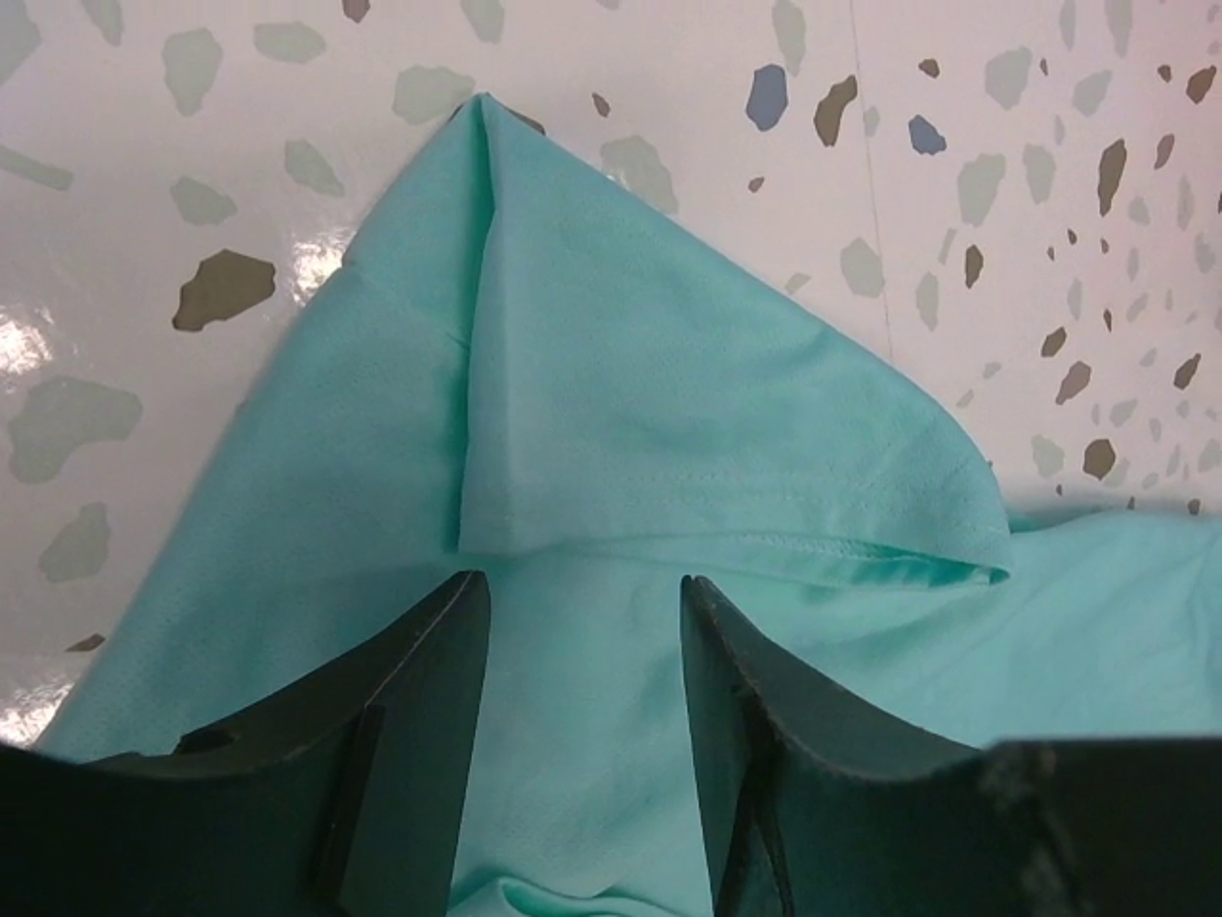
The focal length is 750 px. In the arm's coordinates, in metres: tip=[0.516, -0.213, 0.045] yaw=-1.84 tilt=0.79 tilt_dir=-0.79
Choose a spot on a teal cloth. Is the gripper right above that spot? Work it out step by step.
Teal cloth: pixel (537, 390)
Going straight down, the gripper lands at: (542, 558)
Gap right in the picture ≈ -0.001 m
Gap up in the picture ≈ 0.037 m
Picture right, in the arm's axes = (cos(yaw), sin(yaw)) = (cos(-1.84), sin(-1.84)) = (-0.266, -0.964)
Picture up, in the arm's axes = (-sin(yaw), cos(yaw)) = (0.964, -0.266)
Move = gap right * picture right + gap up * picture up = -0.001 * (-0.266, -0.964) + 0.037 * (0.964, -0.266) = (0.036, -0.009) m
Goal = tip + move = (0.516, -0.213) + (0.036, -0.009) = (0.552, -0.222) m
Length of the move = sqrt(0.036^2 + (-0.009)^2) = 0.037 m
Lined up (within 0.02 m)? 0.037 >= 0.02, so no
